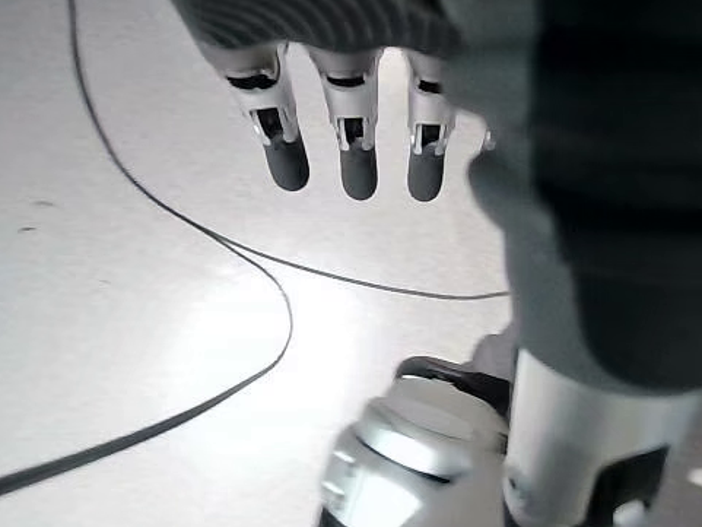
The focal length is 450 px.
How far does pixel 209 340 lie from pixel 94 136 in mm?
333

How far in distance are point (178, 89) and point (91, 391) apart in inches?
17.26

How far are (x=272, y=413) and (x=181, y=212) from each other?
301mm

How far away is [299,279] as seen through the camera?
0.602 metres

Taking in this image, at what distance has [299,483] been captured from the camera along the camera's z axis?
0.571 metres

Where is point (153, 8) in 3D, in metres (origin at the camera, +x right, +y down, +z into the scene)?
(-0.266, -0.344, 0.689)

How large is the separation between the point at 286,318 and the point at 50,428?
0.393 m

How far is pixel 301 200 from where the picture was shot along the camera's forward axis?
613 mm

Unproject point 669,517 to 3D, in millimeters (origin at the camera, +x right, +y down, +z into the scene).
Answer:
(375, 298, 480)

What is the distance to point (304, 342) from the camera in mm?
592

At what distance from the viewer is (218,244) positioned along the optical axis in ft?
2.074

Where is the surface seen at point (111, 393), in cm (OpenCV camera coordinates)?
(-33.6, 18.5, 65.0)

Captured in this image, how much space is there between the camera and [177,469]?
0.615 meters

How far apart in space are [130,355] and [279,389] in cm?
22.2

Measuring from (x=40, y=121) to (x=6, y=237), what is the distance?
174 mm

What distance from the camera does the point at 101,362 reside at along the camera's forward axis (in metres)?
0.658

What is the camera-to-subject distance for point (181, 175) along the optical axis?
2.146 feet

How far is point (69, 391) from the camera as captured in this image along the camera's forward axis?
2.189ft
